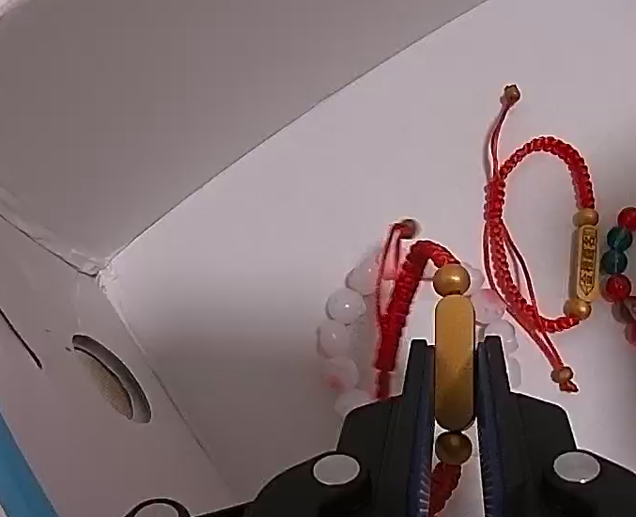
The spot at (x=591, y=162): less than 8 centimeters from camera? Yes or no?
No
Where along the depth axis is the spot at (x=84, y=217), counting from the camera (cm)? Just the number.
19.1
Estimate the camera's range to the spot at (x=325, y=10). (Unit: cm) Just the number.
18.8
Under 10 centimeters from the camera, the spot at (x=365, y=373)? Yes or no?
No
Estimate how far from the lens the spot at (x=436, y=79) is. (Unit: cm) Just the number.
22.9
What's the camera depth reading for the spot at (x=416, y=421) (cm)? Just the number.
9.5
